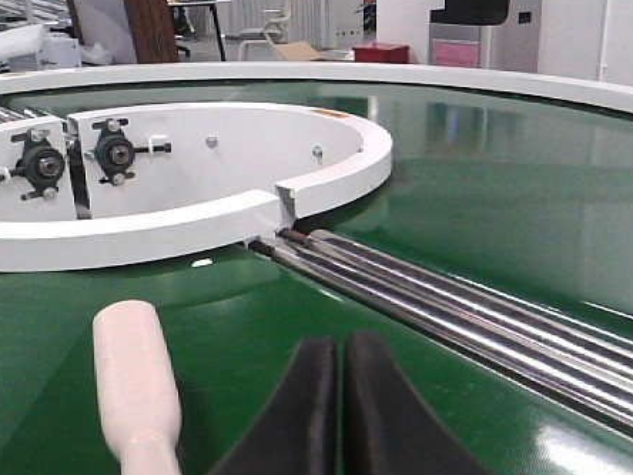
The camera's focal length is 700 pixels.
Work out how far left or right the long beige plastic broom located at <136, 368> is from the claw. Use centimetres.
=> left by 10.2 cm
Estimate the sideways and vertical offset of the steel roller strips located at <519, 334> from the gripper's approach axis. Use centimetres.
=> right by 13.8 cm, then down by 19.7 cm
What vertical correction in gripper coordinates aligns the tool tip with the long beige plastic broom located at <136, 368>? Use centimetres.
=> down by 14.0 cm
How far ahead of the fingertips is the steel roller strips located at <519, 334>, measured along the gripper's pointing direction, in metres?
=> 0.342 m
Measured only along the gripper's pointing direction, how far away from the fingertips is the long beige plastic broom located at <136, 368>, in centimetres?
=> 21.6 cm
